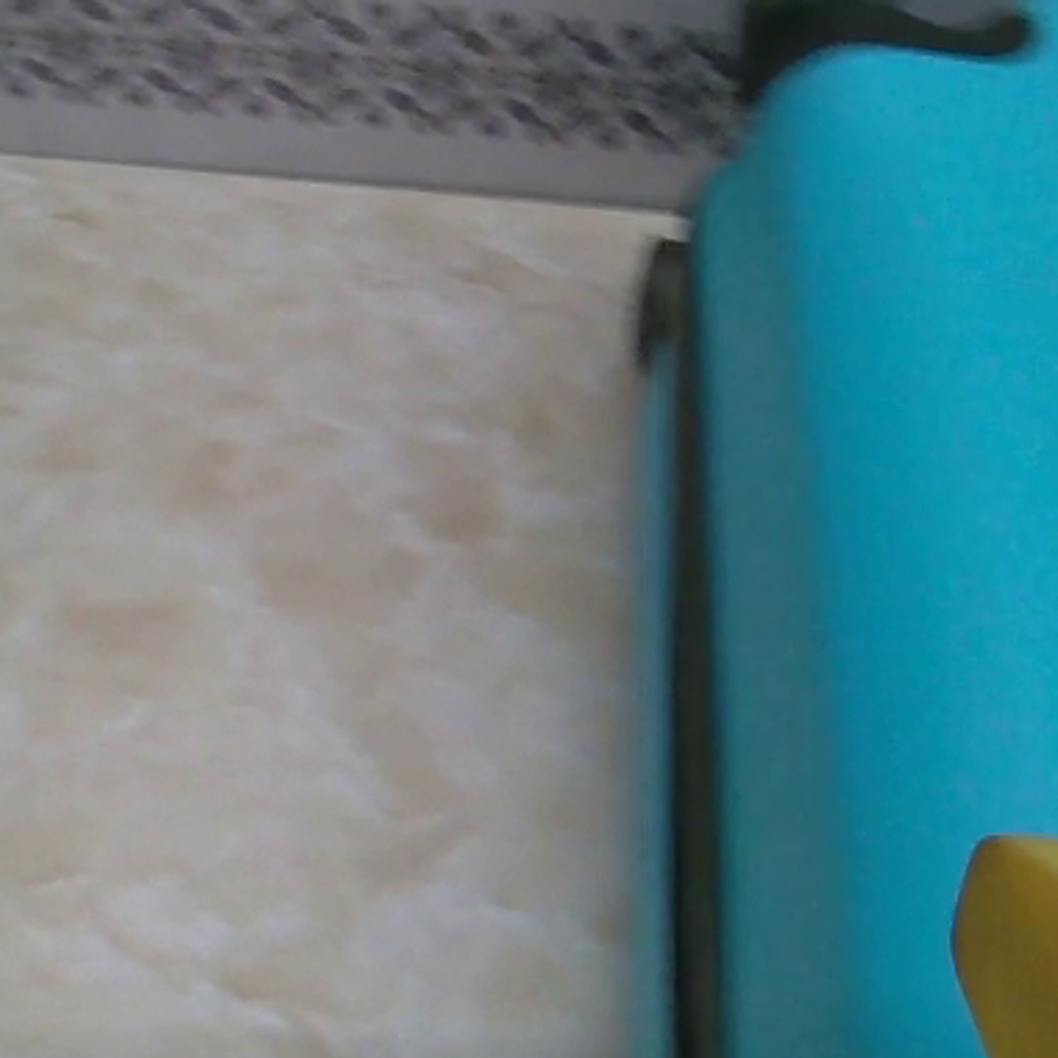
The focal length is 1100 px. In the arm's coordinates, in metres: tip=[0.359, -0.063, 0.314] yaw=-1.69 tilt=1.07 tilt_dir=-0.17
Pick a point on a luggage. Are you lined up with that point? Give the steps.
Luggage: at (950, 588)
Where the gripper would land if lowered vertically: below the image
Error right in the image ≈ 0.121 m
Error up in the image ≈ 0.087 m
Image right, in the arm's axes = (cos(yaw), sin(yaw)) = (cos(-1.69), sin(-1.69)) = (-0.119, -0.993)
Image up, in the arm's axes = (-sin(yaw), cos(yaw)) = (0.993, -0.119)
Move = error right × image right + error up × image up = 0.121 × (-0.119, -0.993) + 0.087 × (0.993, -0.119) = (0.072, -0.131) m
Goal = tip + move = (0.359, -0.063) + (0.072, -0.131) = (0.431, -0.194) m
Length of the move = √(0.072² + (-0.131)²) = 0.149 m
Lined up (within 0.02 m)? 0.149 ≥ 0.02, so no
